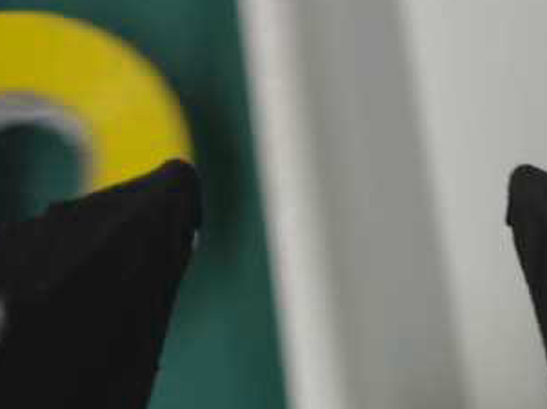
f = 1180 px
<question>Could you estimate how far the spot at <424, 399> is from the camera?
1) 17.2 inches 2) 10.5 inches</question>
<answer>2</answer>
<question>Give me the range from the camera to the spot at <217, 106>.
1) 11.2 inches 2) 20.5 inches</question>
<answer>1</answer>
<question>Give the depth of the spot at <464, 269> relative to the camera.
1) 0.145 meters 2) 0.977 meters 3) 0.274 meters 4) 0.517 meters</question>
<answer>3</answer>
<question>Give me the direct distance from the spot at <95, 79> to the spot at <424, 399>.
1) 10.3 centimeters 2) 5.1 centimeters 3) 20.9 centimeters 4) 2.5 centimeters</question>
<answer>1</answer>
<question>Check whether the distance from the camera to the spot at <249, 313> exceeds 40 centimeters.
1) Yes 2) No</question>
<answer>2</answer>
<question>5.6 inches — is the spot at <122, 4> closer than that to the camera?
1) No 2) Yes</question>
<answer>1</answer>
